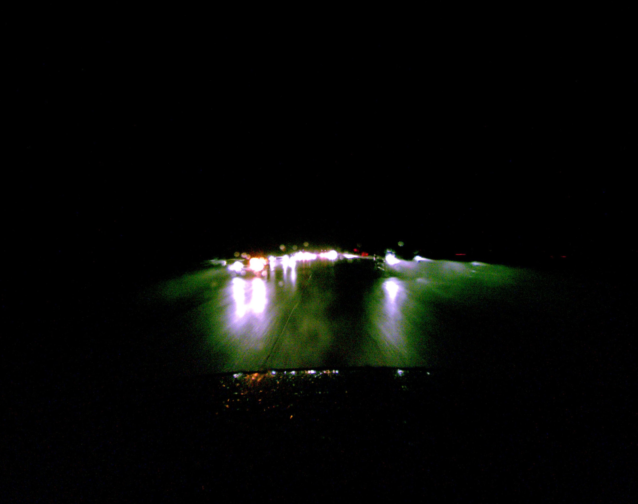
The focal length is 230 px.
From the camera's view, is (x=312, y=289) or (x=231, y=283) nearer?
(x=312, y=289)

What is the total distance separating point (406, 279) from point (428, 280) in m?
1.08

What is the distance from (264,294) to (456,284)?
8.66 m

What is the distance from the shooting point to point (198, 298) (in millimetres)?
9158

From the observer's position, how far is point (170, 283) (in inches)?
550

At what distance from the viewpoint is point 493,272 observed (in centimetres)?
1017

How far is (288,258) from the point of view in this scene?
4558 centimetres

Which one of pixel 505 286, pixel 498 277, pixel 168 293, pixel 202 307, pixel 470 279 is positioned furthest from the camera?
pixel 470 279

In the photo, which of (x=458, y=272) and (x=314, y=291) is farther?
(x=458, y=272)

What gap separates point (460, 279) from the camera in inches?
477

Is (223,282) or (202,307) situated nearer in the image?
(202,307)

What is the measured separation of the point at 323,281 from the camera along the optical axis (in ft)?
42.7

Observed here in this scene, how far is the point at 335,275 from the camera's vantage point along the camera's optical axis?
15838 mm

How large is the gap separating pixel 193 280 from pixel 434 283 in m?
14.9

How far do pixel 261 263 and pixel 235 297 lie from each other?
30.3ft

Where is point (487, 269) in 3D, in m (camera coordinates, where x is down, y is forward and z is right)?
(0.83, 10.54, 7.81)

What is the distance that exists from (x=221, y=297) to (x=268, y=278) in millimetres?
6070

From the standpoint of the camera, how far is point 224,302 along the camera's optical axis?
8.18m

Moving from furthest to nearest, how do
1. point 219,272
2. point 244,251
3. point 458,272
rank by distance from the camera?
point 244,251 → point 219,272 → point 458,272

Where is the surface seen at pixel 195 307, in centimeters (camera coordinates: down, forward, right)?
(182, 748, -408)

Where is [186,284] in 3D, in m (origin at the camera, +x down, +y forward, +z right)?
(1.95, 13.77, -8.00)

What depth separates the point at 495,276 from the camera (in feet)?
33.1

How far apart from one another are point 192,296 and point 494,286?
504 inches
